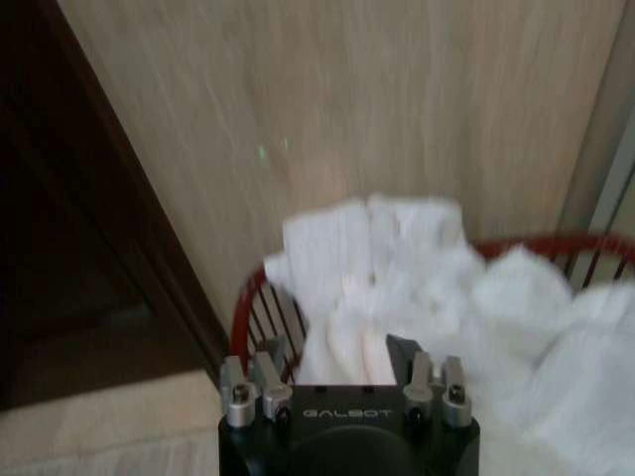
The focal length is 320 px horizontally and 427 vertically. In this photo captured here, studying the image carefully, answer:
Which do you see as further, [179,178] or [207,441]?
[207,441]

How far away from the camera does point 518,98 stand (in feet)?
1.111

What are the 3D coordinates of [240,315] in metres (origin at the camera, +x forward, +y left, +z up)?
(0.354, 0.090, -0.059)

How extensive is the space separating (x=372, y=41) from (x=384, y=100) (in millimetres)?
48

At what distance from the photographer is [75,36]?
29.2cm

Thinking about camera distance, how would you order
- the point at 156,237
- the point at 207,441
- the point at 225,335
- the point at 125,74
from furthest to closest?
the point at 207,441 → the point at 225,335 → the point at 156,237 → the point at 125,74

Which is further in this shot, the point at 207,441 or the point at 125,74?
the point at 207,441

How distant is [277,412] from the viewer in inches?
5.04

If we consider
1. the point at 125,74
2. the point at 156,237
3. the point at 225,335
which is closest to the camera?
the point at 125,74

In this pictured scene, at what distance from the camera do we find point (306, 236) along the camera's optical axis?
1.213ft

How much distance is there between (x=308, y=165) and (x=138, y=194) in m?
0.195

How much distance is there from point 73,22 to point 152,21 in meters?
0.068

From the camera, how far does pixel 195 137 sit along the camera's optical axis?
0.354 meters

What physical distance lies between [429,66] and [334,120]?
102 millimetres

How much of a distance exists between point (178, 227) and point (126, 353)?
0.490 metres

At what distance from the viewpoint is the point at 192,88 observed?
0.326 m

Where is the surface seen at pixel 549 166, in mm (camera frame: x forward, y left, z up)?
(380, -267, 69)

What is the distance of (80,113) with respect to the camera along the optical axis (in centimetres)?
31.5

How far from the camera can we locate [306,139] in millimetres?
358

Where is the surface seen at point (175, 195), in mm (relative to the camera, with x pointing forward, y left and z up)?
(393, 180, 44)

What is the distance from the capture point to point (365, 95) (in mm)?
334

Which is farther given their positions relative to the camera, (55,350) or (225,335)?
(55,350)

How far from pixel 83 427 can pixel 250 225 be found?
28.14 inches
